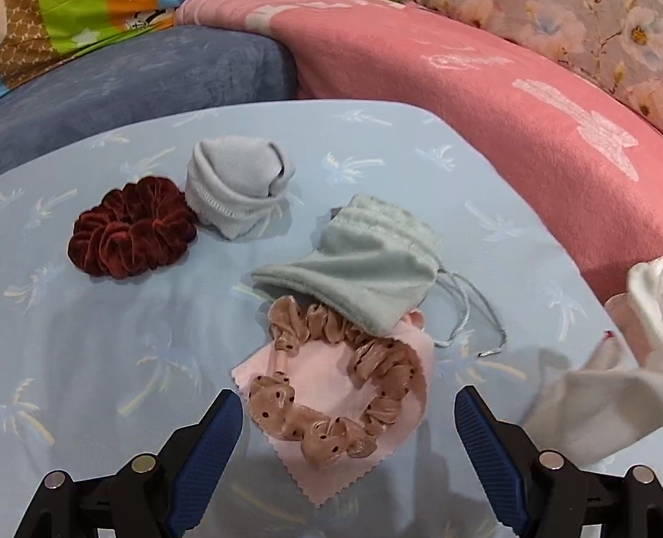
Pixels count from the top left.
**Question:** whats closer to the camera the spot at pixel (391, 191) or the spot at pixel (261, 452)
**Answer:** The spot at pixel (261, 452)

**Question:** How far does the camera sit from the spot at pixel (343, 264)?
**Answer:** 17.9 centimetres

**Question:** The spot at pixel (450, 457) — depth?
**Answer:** 13.4 centimetres

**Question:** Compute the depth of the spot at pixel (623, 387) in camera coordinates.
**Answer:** 7.7 centimetres

